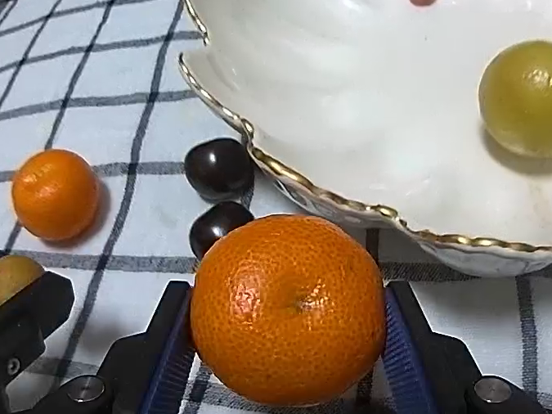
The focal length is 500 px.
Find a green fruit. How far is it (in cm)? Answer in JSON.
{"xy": [531, 87], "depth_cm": 17.0}
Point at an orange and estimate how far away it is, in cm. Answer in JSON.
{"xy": [286, 312], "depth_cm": 10.0}
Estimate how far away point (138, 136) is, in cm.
26.2
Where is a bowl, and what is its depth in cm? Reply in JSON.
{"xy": [345, 87], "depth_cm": 24.6}
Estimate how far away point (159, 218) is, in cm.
22.7
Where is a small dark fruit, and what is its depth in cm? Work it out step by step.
Pixel: (218, 213)
Edges: (190, 245), (241, 205)
Size in pixels = √((241 − 190)² + (245 − 205)²) = 65 px
Physical size ≈ 2.6 cm
Distance from the camera = focal length × physical size / size in pixels = 500 × 2.6 / 65 = 20.0 cm
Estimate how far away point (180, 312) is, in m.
0.106
